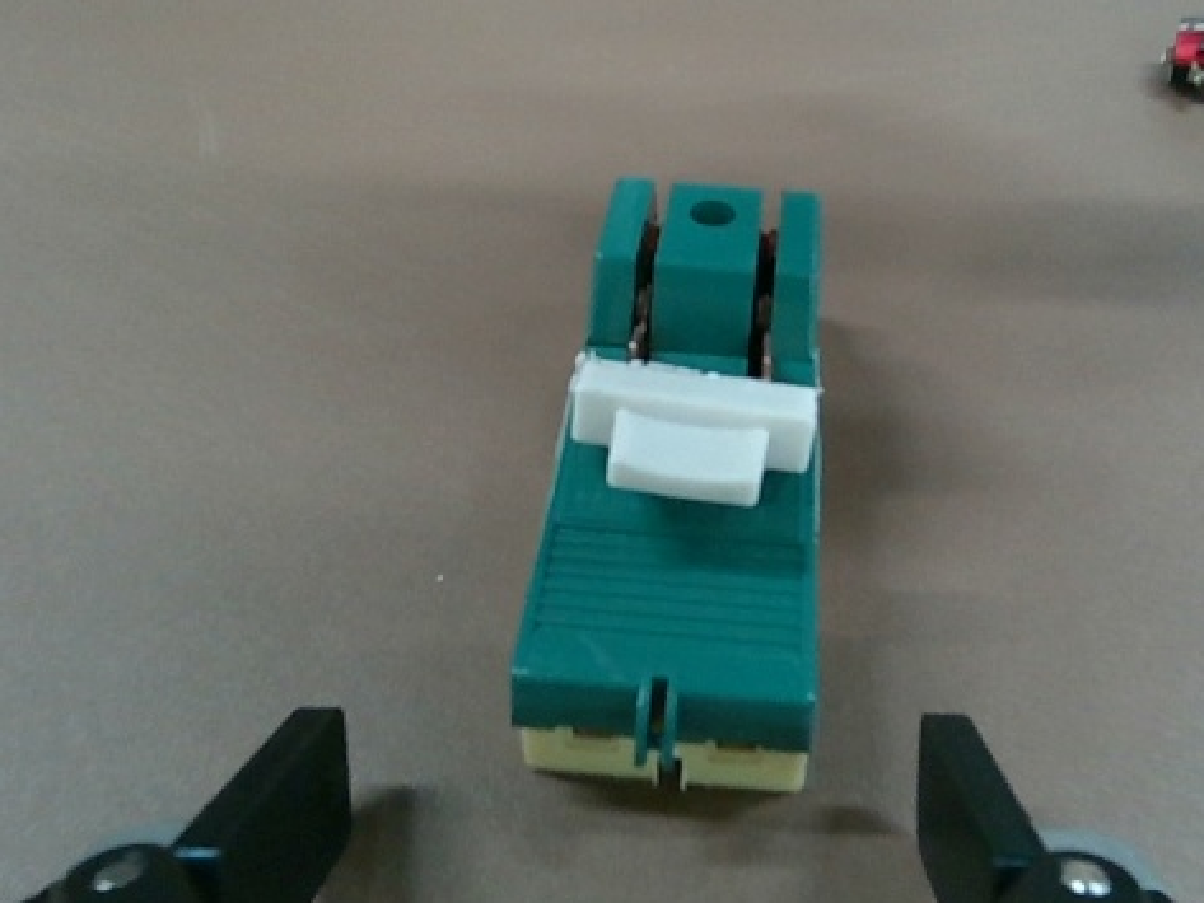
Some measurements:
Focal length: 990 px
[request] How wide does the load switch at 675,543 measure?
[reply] Looks like 4.4 centimetres.
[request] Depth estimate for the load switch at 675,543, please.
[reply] Looks like 15.5 centimetres.
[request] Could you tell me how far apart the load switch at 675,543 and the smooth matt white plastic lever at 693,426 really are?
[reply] 1.9 centimetres or so.
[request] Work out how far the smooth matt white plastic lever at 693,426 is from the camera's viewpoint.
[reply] Depth: 15.6 centimetres.
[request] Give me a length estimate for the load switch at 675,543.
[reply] About 11.1 centimetres, I think.
